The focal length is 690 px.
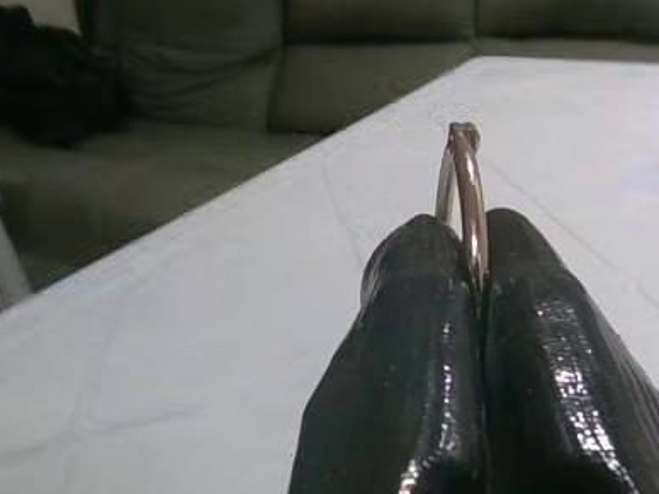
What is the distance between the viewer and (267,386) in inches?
9.77

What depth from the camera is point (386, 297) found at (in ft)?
0.24

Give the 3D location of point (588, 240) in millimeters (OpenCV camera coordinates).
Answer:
(127, -3, 328)

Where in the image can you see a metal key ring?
(459, 185)

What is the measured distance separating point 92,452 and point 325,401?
0.601ft

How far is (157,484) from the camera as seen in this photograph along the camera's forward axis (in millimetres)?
212

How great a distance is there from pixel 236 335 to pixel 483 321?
215 millimetres

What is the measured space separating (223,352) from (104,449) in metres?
0.06

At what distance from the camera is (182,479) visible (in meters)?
0.21

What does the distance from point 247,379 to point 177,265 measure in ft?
0.34

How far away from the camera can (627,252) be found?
0.31 metres

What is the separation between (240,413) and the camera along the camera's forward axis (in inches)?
9.31

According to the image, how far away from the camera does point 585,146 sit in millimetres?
450

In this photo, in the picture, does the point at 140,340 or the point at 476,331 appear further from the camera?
the point at 140,340

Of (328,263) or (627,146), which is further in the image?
(627,146)

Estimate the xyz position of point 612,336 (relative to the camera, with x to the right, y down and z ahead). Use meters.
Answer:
(0.028, 0.009, 0.068)

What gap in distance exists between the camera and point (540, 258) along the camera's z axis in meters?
0.08

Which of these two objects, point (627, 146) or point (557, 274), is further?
point (627, 146)
